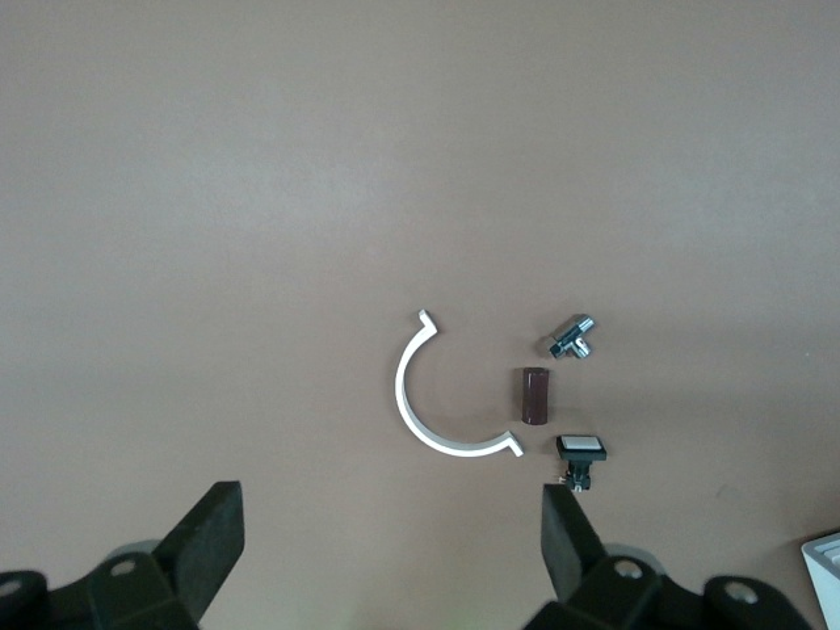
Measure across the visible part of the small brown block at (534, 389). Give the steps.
True size ≈ 6.4 cm
Endpoints: (534, 424), (535, 368)
Size in the image = √((535 − 534)² + (424 − 368)²) = 56 px
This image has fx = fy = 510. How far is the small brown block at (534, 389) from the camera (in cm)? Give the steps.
Depth = focal length × true size ÷ size in the image = 510 × 6.4 ÷ 56 = 58.3 cm
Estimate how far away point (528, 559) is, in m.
0.622
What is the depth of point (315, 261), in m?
0.584
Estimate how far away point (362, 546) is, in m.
0.631
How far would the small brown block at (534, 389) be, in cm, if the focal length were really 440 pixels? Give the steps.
Depth = focal length × true size ÷ size in the image = 440 × 6.4 ÷ 56 = 50.3 cm
